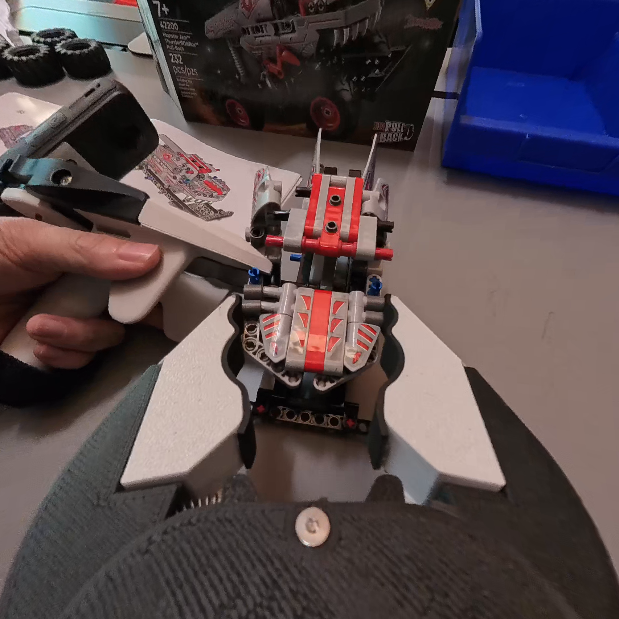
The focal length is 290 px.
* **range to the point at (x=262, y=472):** 15.6 cm
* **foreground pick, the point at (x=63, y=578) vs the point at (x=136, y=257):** the point at (x=63, y=578)
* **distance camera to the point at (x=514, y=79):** 42.1 cm
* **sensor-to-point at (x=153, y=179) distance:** 28.1 cm
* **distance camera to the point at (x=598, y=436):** 16.8 cm
